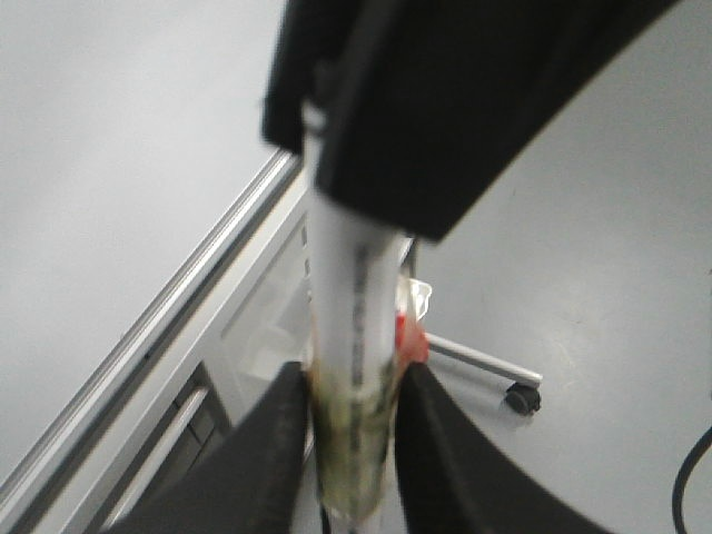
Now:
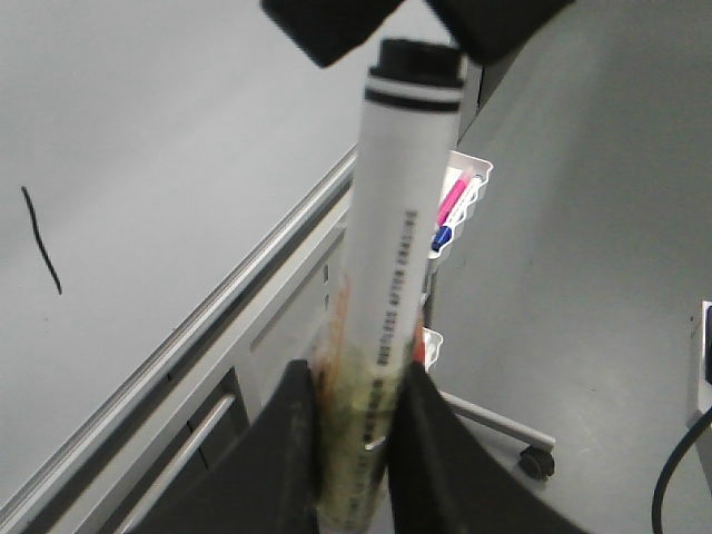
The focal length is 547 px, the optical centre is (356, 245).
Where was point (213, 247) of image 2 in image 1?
[163, 231]
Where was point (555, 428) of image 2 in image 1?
[540, 363]
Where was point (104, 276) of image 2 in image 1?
[13, 292]
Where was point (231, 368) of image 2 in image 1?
[201, 361]
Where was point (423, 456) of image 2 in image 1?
on the gripper
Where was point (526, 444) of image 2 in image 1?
[512, 381]
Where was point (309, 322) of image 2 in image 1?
[288, 291]
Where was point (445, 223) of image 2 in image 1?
hidden
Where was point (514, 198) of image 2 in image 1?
hidden
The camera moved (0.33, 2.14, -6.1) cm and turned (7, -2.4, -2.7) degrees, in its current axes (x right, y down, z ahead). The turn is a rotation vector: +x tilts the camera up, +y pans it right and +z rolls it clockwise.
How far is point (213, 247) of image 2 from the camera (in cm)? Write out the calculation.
In image 1: (163, 231)
Lens distortion: small
Without the rotation = (163, 231) rotated by (-7, 2.4, 2.7) degrees = (187, 289)
Shift in y = 289 - 247 = 42 px
Pixels from centre = 289 - 245 = 44 px
Depth = (focal length * move down - pixels from centre * move ahead) / shift = (547 * 2.14 - 44 * (-6.1)) / 42 = (1170.58 - (-268.4)) / 42 = 1438.98 / 42 = 34.3 cm
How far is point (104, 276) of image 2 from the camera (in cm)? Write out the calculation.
In image 1: (13, 292)
Lens distortion: small
Without the rotation = (13, 292) rotated by (-7, 2.4, 2.7) degrees = (36, 343)
Shift in x = 36 - 104 = -68 px
Pixels from centre = 36 - 356 = -320 px
Depth = (focal length * move right - pixels from centre * move ahead) / shift = (547 * 0.33 - (-320) * (-6.1)) / (-68) = (180.51 - 1952) / (-68) = -1771.49 / (-68) = 26.1 cm
